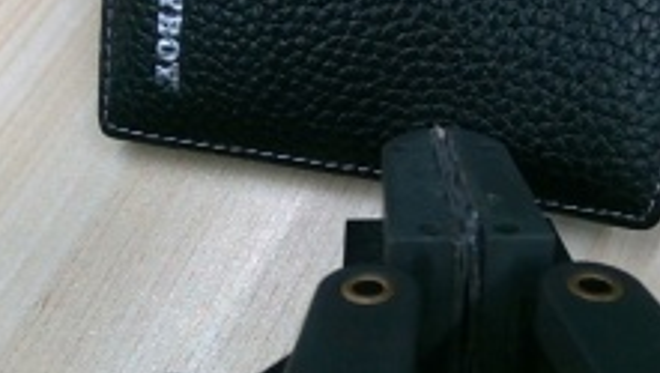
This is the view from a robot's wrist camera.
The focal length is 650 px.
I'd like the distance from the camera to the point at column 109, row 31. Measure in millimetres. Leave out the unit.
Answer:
110
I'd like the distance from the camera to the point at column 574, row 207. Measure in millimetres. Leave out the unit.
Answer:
97
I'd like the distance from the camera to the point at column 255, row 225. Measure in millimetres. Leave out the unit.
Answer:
119
